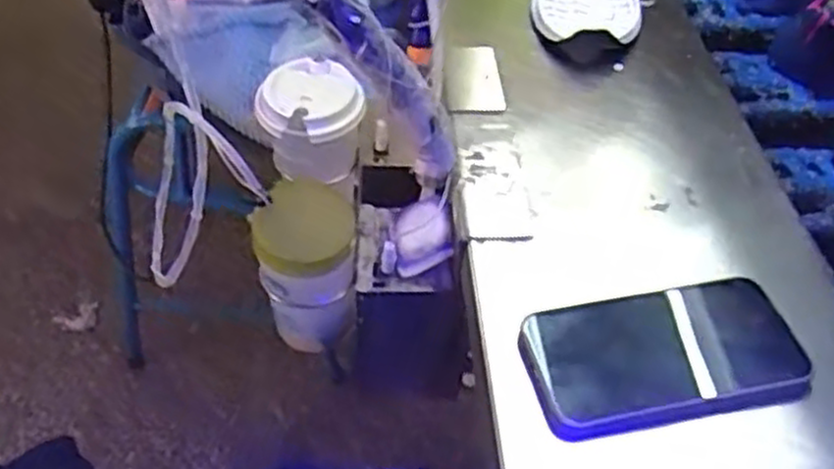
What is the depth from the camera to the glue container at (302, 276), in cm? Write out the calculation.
Opposite edges: (302, 179), (302, 351)
Actual span across the line of sight ≈ 13.5 cm
Span in pixels = 351 - 179 = 172 px
Focal length ≈ 770 px
Distance from the camera = focal length × actual span / span in pixels = 770 × 13.5 / 172 = 60.4 cm
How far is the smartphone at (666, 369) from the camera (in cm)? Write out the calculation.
Opposite edges: (531, 382), (791, 333)
Actual span across the line of sight ≈ 15.5 cm
Span in pixels = √((791 - 531)² + (382 - 333)²) = 265 px
Distance from the camera = focal length × actual span / span in pixels = 770 × 15.5 / 265 = 45.0 cm
